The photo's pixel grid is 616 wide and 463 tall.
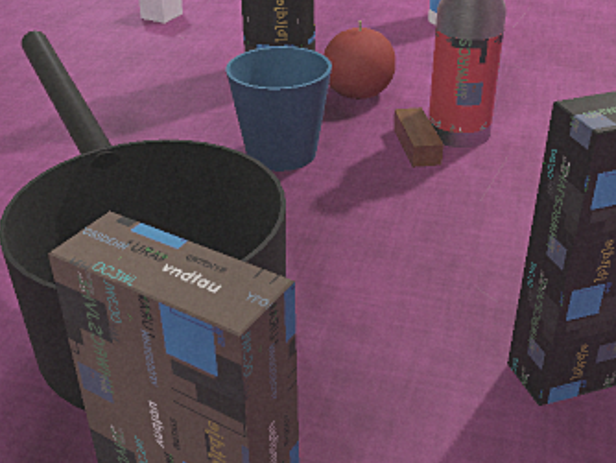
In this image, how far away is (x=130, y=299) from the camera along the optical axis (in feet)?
0.978

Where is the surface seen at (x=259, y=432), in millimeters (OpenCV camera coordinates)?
(-19, 77, 310)

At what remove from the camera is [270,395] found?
30.9cm

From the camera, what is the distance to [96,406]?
356mm

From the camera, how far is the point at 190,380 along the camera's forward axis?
304 mm

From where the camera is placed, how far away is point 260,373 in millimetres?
296

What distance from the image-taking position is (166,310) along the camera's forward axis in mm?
289

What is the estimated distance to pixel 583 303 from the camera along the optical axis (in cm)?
43.4

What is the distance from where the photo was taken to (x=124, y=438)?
0.357m

